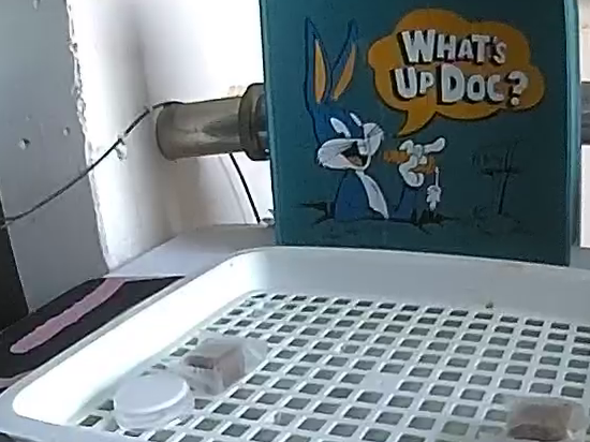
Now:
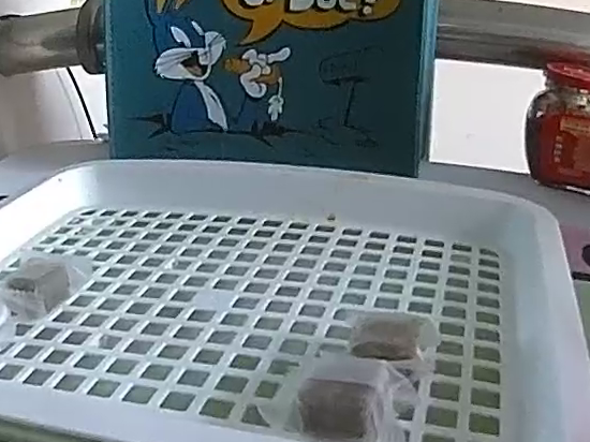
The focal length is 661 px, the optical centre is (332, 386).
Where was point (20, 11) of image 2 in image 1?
[182, 98]
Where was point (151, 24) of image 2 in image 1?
[311, 115]
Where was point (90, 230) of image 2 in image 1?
[262, 313]
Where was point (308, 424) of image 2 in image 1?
out of view
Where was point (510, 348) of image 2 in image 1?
out of view
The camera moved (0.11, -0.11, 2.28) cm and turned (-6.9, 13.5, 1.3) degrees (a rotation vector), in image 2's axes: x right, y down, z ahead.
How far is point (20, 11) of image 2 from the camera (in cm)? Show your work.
In image 1: (182, 98)
Lens distortion: too large to triangulate
Depth ≈ 55.6 cm
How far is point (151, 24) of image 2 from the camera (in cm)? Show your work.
In image 1: (311, 115)
Lens distortion: too large to triangulate
Depth ≈ 44.4 cm
